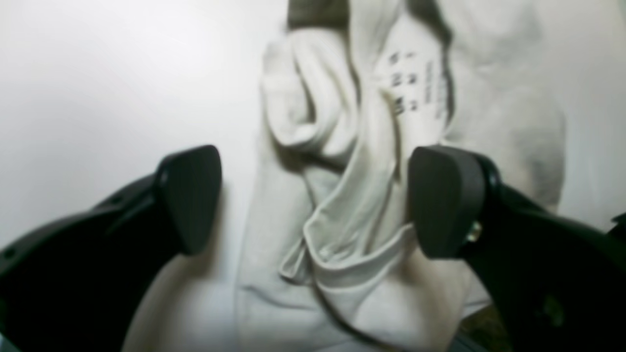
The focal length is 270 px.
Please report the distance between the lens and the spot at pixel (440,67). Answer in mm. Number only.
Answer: 123
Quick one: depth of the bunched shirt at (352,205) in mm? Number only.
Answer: 119
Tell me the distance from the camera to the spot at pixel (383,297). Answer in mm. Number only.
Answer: 131
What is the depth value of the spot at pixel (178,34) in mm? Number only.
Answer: 122
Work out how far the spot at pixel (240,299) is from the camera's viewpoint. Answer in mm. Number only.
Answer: 134
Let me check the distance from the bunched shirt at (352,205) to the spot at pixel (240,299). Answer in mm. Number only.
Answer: 75
